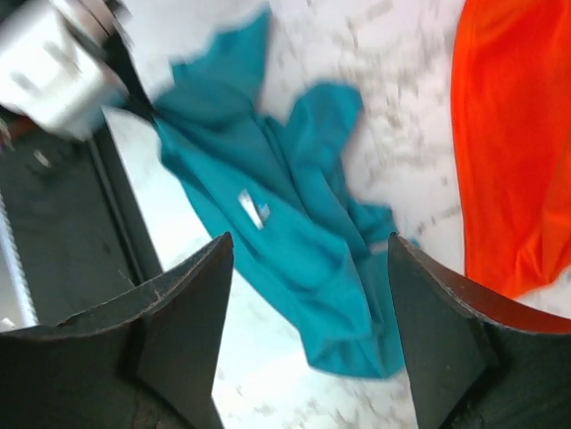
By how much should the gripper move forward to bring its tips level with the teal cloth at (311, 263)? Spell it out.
nine centimetres

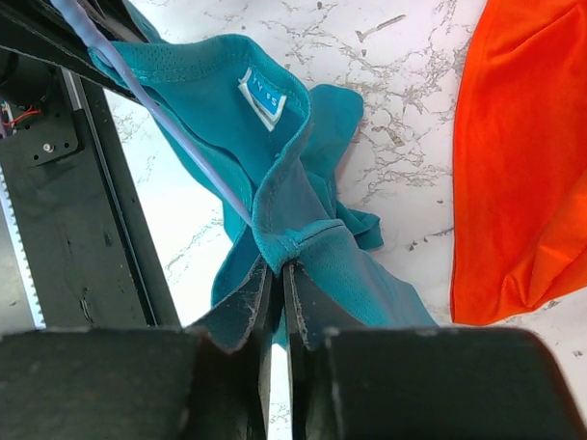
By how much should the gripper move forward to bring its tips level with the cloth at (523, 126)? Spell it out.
twenty-five centimetres

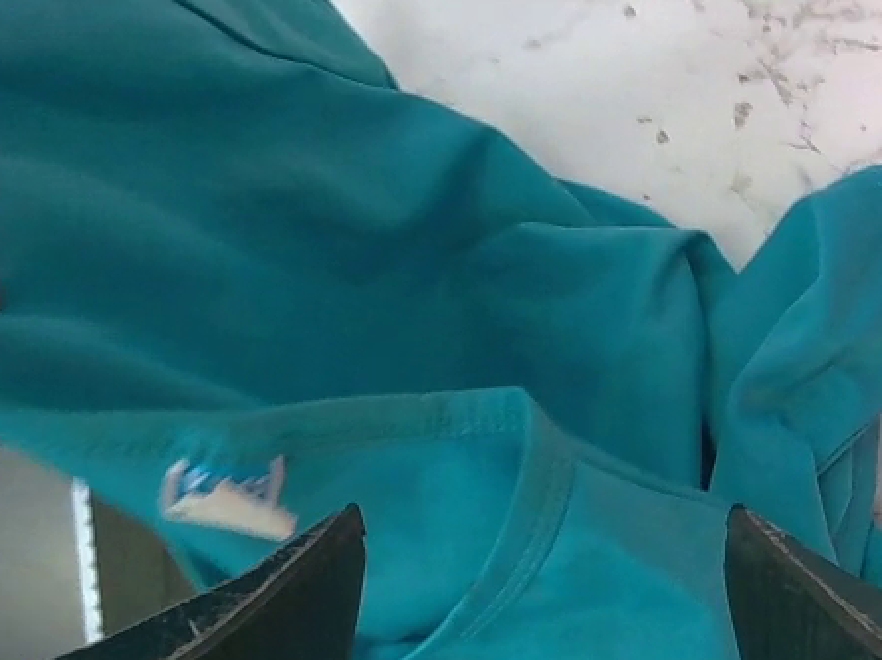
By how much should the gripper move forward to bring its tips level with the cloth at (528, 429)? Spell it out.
four centimetres

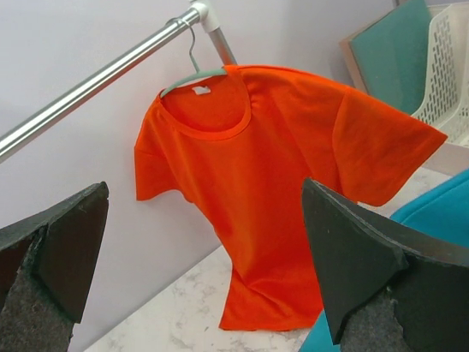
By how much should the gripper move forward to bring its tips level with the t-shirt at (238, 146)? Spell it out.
twenty-five centimetres

